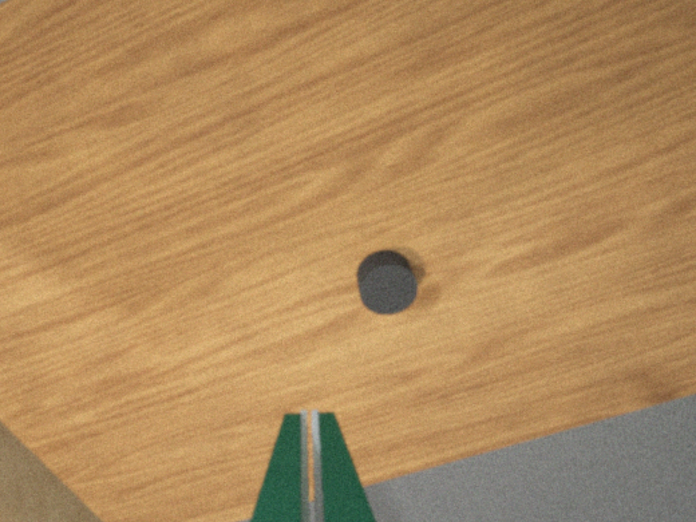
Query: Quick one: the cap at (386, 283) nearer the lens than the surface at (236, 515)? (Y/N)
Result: Y
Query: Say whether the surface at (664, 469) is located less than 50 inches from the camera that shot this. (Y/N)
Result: N
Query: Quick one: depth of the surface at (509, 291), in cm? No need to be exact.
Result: Somewhere near 45 centimeters.
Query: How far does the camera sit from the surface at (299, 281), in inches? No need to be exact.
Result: Looks like 17 inches.
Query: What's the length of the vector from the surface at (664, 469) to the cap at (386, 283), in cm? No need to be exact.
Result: My estimate is 158 centimeters.
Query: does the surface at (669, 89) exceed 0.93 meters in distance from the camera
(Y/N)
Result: N
